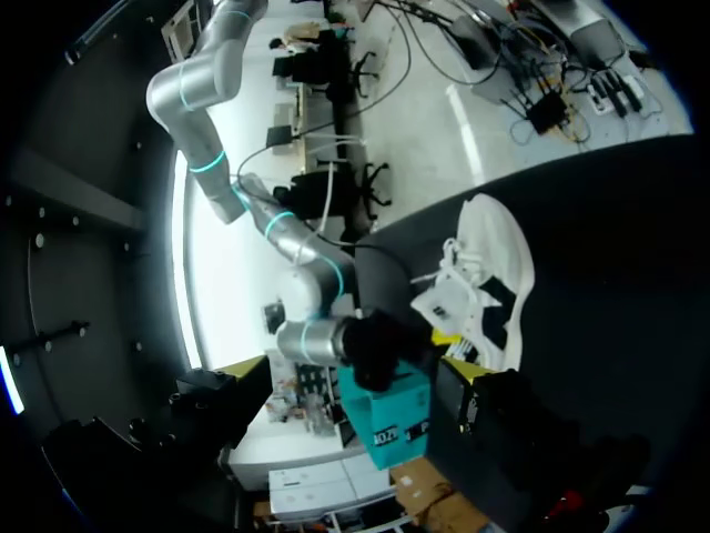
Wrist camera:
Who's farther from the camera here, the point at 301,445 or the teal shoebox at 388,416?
The point at 301,445 sits farther back.
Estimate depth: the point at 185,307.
Maybe 2.42 meters.
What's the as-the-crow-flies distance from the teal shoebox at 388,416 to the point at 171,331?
Best guess: 3.15 meters.
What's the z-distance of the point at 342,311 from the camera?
It's roughly 3.30 meters from the lens.
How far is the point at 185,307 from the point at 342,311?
That's roughly 2.19 meters.
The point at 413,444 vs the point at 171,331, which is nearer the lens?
I'd say the point at 413,444.
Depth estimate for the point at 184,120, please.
0.28 meters or so.
